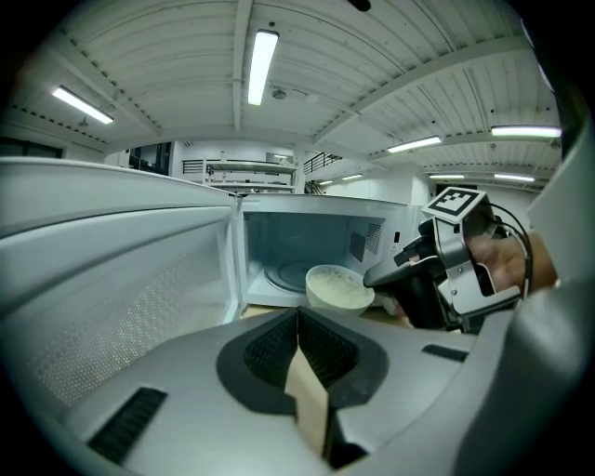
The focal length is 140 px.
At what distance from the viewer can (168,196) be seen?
0.08 m

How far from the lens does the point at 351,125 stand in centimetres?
248.4

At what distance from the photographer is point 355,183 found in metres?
5.33

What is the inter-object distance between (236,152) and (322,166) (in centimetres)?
323.0

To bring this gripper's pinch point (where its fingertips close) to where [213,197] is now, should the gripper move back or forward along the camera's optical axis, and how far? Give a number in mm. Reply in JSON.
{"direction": "forward", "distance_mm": 42}

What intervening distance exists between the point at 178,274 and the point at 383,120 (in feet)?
12.04

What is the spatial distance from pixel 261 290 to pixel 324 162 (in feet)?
19.25

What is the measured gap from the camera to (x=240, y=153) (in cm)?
412.9

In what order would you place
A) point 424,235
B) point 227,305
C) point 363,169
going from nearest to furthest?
point 424,235, point 227,305, point 363,169

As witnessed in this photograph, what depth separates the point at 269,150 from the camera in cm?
426.3

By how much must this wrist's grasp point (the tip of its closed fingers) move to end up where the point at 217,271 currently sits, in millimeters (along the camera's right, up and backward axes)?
(-128, 3, -81)

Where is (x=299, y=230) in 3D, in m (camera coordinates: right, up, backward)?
(0.011, 0.033, -0.536)

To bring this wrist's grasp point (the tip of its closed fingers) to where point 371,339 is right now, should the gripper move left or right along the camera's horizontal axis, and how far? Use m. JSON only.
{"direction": "right", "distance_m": 0.029}

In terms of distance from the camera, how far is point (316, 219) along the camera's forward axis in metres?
0.52

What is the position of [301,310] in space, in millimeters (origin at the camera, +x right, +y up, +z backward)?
(3, -54, -99)

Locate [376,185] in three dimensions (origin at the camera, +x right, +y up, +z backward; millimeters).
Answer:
(3107, 2095, -4917)

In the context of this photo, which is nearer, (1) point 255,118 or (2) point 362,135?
(1) point 255,118

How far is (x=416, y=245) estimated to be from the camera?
0.14 m

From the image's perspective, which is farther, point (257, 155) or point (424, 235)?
point (257, 155)

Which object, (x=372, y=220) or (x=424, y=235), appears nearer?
(x=424, y=235)

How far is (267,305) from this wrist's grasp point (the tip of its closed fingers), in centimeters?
25.4

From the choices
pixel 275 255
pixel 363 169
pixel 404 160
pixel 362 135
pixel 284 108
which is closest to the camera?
pixel 275 255

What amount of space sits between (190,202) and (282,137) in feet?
12.56

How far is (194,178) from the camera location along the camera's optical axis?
4.33 m

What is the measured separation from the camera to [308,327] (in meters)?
0.09

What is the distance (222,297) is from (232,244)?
0.09m

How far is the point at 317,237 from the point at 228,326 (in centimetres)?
48.1
